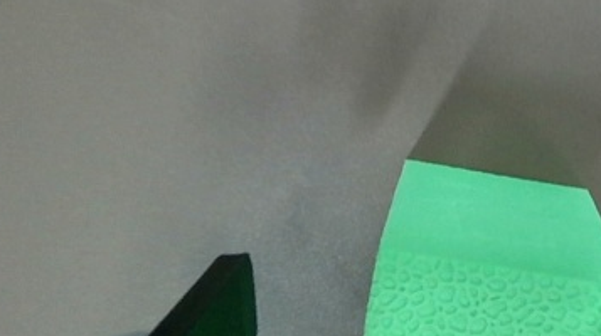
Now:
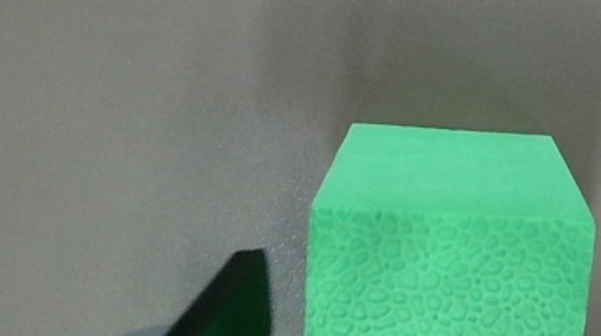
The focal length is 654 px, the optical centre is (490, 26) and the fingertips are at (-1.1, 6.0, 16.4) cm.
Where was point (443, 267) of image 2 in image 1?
[490, 315]
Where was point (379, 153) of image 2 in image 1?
[433, 195]
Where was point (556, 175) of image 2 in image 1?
[595, 235]
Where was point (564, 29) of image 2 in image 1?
out of view
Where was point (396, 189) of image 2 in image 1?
[451, 236]
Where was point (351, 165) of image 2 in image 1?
[409, 206]
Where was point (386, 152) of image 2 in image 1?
[439, 194]
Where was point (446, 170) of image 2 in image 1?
[495, 219]
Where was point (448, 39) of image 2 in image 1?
[502, 90]
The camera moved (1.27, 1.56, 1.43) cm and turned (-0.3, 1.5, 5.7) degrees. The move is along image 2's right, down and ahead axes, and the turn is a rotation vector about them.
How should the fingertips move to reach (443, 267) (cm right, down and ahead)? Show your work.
Same point in image 1: (490, 315)
Lens distortion: small
Without the rotation = (490, 315) rotated by (0.3, -1.5, -5.7) degrees = (501, 310)
Disparity in x = 501 − 443 = 58 px
Pixels from centre = 501 − 490 = 11 px
Depth = (focal length × move right − pixels from centre × move ahead) ÷ disparity = (654 × 1.27 − 11 × 1.43) ÷ 58 = (830.58 − 15.73) ÷ 58 = 814.85 ÷ 58 = 14.0 cm
Right of the camera = (x − centre x) × depth ÷ focal length = (443 − 490) × 14.0 ÷ 654 = -1.0 cm
Down from the camera = (y − centre y) × depth ÷ focal length = (267 − 26) × 14.0 ÷ 654 = 5.2 cm
From the fingertips = (right, down, depth) − fingertips = (-1.0, 5.2, 14.0) − (-1.1, 6.0, 16.4) = (0.1, -0.8, -2.4) cm
Is that point where the fingertips would close? yes
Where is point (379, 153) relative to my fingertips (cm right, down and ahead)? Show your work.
Same point in image 1: (433, 195)
Lens distortion: small
Without the rotation = (433, 195) rotated by (0.3, -1.5, -5.7) degrees = (433, 197)
Disparity in x = 433 − 379 = 54 px
Pixels from centre = 433 − 490 = -57 px
Depth = (focal length × move right − pixels from centre × move ahead) ÷ disparity = (654 × 1.27 − (-57) × 1.43) ÷ 54 = (830.58 − (-81.51)) ÷ 54 = 912.09 ÷ 54 = 16.9 cm
Right of the camera = (x − centre x) × depth ÷ focal length = (379 − 490) × 16.9 ÷ 654 = -2.9 cm
Down from the camera = (y − centre y) × depth ÷ focal length = (153 − 26) × 16.9 ÷ 654 = 3.3 cm
From the fingertips = (right, down, depth) − fingertips = (-2.9, 3.3, 16.9) − (-1.1, 6.0, 16.4) = (-1.8, -2.7, 0.5) cm
Is that point where the fingertips would close? no
